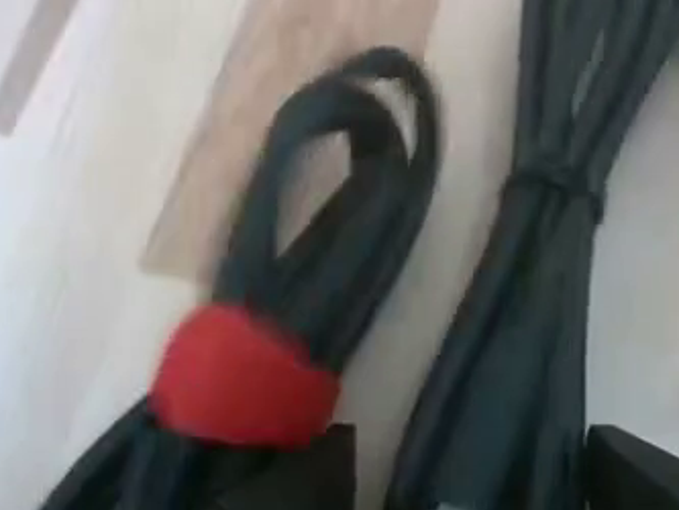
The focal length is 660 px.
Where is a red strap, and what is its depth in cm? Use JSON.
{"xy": [241, 392], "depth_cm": 9.2}
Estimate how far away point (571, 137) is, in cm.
11.8
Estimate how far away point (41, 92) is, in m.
0.155
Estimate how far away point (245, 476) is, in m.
0.095
